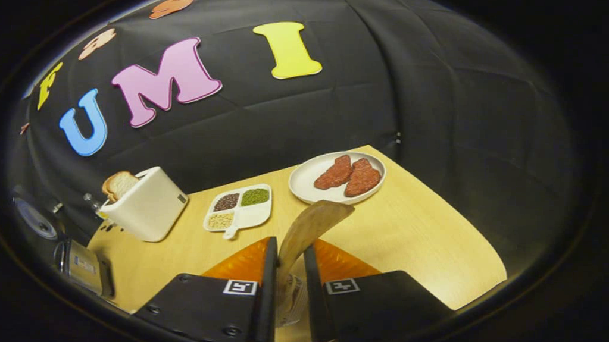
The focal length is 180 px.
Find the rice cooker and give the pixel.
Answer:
(82, 263)

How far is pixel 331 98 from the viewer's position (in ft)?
1.662

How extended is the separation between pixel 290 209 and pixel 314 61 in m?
0.458

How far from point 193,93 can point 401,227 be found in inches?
23.51

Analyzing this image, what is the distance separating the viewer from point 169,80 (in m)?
0.338

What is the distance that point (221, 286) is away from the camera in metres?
0.059

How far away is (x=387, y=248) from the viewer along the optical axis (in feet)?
0.638

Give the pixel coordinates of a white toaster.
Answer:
(147, 207)

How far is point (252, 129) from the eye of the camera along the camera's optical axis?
0.506 meters

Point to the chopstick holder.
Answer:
(292, 300)

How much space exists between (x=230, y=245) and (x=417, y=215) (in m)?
0.306

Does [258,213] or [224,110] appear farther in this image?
[224,110]

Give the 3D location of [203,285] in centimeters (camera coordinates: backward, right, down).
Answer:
(-5.7, -4.6, 6.2)

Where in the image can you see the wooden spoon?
[314,222]

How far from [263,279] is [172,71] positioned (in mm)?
594

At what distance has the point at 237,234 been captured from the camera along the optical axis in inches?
10.88

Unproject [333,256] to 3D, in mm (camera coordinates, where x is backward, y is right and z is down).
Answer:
(-106, 20, 64)

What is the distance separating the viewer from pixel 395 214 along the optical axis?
24.2 cm

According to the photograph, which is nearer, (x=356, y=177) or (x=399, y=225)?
(x=399, y=225)

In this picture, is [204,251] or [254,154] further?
[254,154]

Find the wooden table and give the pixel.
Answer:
(418,234)

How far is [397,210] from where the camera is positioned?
0.249 meters
